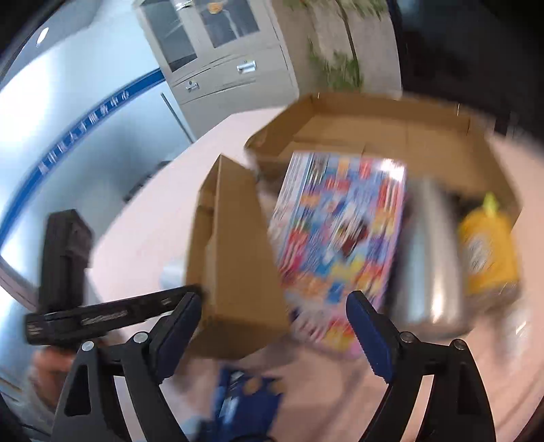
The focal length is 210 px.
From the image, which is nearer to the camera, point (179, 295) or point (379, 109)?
point (179, 295)

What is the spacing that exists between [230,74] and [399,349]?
3.757ft

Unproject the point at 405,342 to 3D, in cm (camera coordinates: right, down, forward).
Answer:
(5.2, 4.2, 6.1)

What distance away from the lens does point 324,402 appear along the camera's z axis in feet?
0.47

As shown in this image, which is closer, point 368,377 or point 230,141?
point 368,377

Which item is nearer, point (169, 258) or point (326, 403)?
point (326, 403)

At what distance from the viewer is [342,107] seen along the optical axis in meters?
0.44

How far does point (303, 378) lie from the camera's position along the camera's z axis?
0.535 ft

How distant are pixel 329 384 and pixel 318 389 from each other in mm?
12

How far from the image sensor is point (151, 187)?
20.38 inches

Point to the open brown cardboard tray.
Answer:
(391,136)

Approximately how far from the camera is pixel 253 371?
181mm

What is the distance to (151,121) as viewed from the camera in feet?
3.88

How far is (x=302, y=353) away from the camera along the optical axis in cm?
18.0

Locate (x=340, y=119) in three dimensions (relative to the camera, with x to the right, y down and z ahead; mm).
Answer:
(170, -282, 438)

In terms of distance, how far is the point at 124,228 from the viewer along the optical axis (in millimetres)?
433

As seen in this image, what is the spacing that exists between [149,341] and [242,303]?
0.217 ft

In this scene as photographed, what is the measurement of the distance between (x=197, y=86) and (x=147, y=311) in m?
1.27
